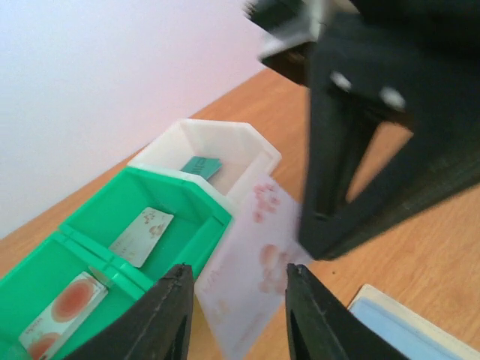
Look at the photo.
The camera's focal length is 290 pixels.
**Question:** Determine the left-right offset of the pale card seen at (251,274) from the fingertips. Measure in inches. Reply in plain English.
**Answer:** It comes to 0.2 in right.

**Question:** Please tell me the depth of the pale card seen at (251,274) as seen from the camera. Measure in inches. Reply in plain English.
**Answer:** 5.4 in, roughly.

